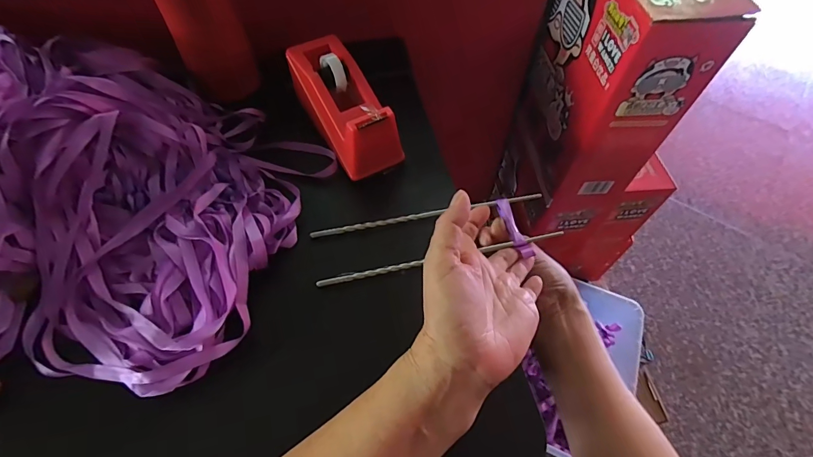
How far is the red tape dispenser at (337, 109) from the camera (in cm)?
39.0
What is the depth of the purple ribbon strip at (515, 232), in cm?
35.9
